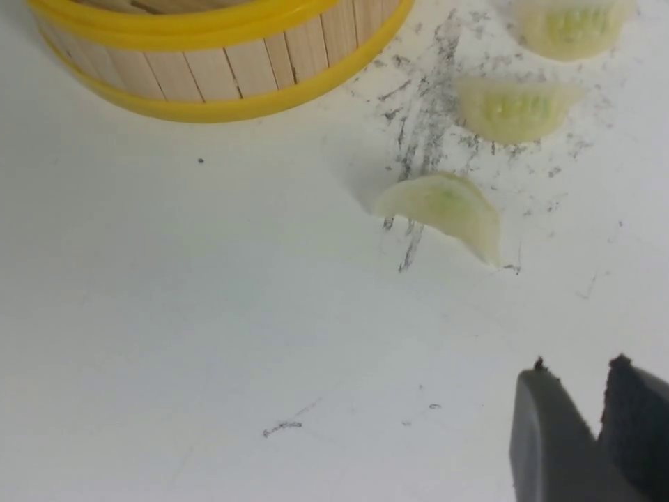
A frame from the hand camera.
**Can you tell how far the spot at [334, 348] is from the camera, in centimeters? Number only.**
28.1

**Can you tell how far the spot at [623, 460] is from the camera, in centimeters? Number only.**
10.0

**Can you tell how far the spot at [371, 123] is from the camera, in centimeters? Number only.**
32.9

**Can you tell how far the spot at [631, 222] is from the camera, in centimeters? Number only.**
29.1

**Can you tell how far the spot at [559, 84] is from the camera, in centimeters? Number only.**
32.5

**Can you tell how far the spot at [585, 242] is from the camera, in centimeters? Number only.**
28.9

